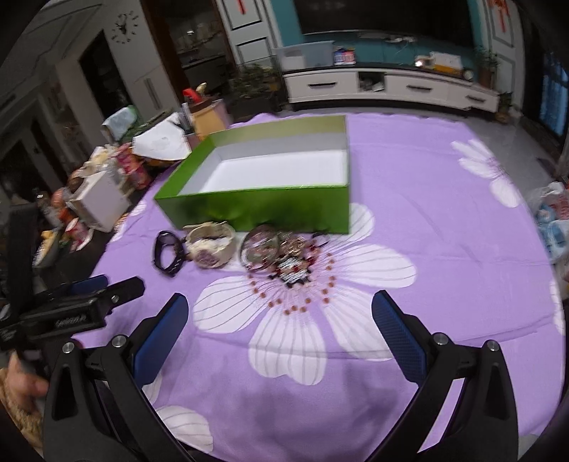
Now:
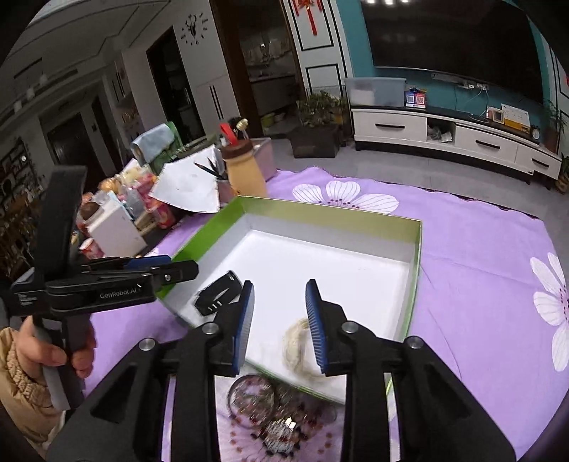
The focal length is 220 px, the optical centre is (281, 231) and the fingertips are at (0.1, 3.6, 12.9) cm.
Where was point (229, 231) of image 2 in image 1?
[204, 163]
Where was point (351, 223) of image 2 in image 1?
[297, 130]
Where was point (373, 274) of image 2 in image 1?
[320, 159]
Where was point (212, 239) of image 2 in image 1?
[190, 172]
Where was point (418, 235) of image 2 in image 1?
[344, 124]
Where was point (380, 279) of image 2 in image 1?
[326, 161]
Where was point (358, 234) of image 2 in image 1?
[303, 136]
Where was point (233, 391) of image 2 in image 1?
[243, 250]
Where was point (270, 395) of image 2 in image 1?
[272, 236]
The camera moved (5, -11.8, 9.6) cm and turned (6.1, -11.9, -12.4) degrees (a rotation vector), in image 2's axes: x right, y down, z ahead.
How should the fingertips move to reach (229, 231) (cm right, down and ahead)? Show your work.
Same point in image 1: (204, 163)
Lens distortion: too large to triangulate
Estimated depth: about 34.7 cm
Right of the camera = (x - centre x) * depth / focal length = (229 - 281) * 34.7 / 220 = -8.2 cm
Down from the camera = (y - centre y) * depth / focal length = (231 - 231) * 34.7 / 220 = 0.0 cm
From the fingertips = (right, down, depth) - fingertips = (-8.2, 0.0, 34.7) - (0.1, 3.6, 12.9) = (-8.3, -3.6, 21.8) cm
Would closing now pinch that exact spot? no
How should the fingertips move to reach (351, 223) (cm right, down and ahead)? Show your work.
Same point in image 1: (297, 130)
Lens distortion: too large to triangulate
Estimated depth: about 27.2 cm
Right of the camera: about 9.0 cm
Down from the camera: about -1.0 cm
From the fingertips = (right, down, depth) - fingertips = (9.0, -1.0, 27.2) - (0.1, 3.6, 12.9) = (8.9, -4.6, 14.3) cm
Would closing now pinch that exact spot? no
